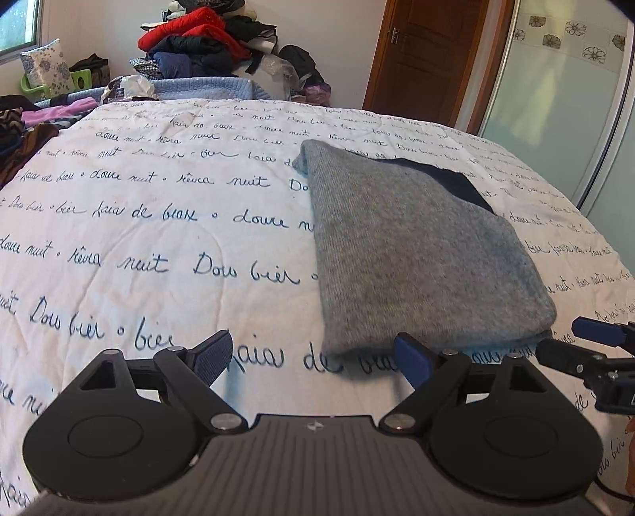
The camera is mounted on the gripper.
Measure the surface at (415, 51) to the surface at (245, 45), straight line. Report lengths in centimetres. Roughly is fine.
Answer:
138 cm
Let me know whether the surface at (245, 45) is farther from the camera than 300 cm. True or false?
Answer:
False
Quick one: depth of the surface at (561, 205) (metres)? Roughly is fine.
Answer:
0.47 m
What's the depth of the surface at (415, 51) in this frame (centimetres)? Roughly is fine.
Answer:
186 cm
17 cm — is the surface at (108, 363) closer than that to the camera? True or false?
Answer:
True
